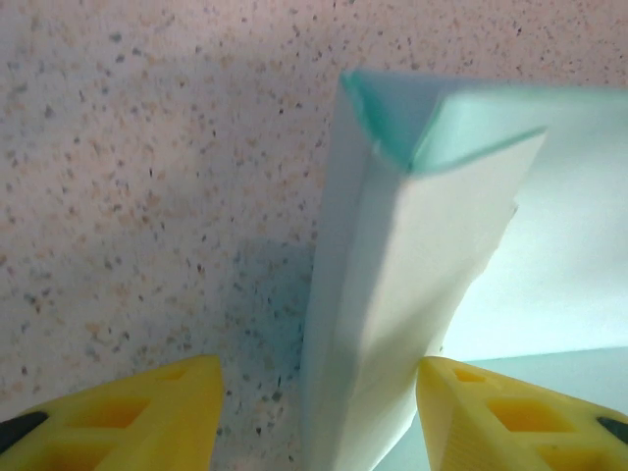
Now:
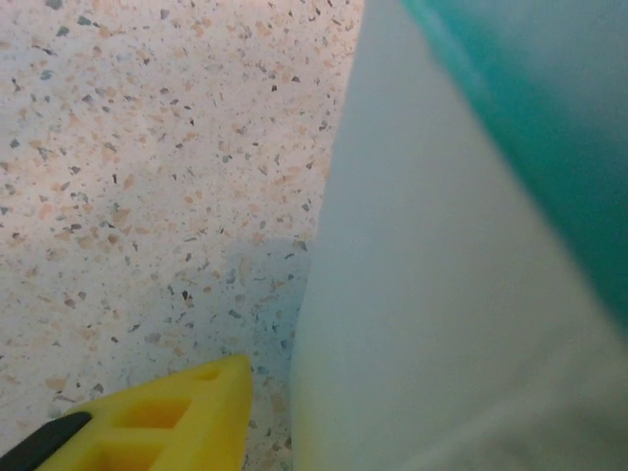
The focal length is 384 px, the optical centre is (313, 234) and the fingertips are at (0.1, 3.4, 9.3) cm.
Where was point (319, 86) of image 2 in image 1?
[317, 112]
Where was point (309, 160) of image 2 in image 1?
[306, 169]
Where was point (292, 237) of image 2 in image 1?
[289, 229]
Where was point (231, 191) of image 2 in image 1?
[241, 190]
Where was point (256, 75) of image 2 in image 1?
[267, 100]
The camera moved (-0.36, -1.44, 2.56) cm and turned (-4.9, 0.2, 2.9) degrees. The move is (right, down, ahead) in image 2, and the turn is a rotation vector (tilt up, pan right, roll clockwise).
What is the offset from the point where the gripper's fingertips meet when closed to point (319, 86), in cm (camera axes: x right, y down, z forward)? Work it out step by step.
Same point in image 1: (317, 112)
Lens distortion: small
With the camera's turn undone = (317, 112) rotated by (4.9, -0.2, -2.9) degrees = (309, 75)
Disparity in y = 75 - 86 = -11 px
Pixels from centre = 75 - 234 = -159 px
Depth = (focal length * move down - pixels from centre * move ahead) / disparity = (384 * (-1.44) - (-159) * 2.56) / (-11) = (-552.96 - (-407.04)) / (-11) = -145.92 / (-11) = 13.3 cm
Right of the camera = (x - centre x) * depth / focal length = (319 - 313) * 13.3 / 384 = 0.2 cm
Down from the camera = (y - centre y) * depth / focal length = (86 - 234) * 13.3 / 384 = -5.1 cm
From the fingertips = (right, down, depth) - fingertips = (0.2, -5.1, 13.3) - (0.1, 3.4, 9.3) = (0.1, -8.5, 4.0) cm
Is that point where the fingertips would close? no
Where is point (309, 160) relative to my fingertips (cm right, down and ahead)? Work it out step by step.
Same point in image 1: (306, 169)
Lens distortion: small
With the camera's turn undone = (306, 169) rotated by (4.9, -0.2, -2.9) degrees = (300, 135)
Disparity in y = 135 - 160 = -25 px
Pixels from centre = 135 - 234 = -99 px
Depth = (focal length * move down - pixels from centre * move ahead) / disparity = (384 * (-1.44) - (-99) * 2.56) / (-25) = (-552.96 - (-253.44)) / (-25) = -299.52 / (-25) = 12.0 cm
Right of the camera = (x - centre x) * depth / focal length = (309 - 313) * 12.0 / 384 = -0.1 cm
Down from the camera = (y - centre y) * depth / focal length = (160 - 234) * 12.0 / 384 = -2.3 cm
From the fingertips = (right, down, depth) - fingertips = (-0.1, -2.3, 12.0) - (0.1, 3.4, 9.3) = (-0.2, -5.7, 2.7) cm
Is that point where the fingertips would close? no
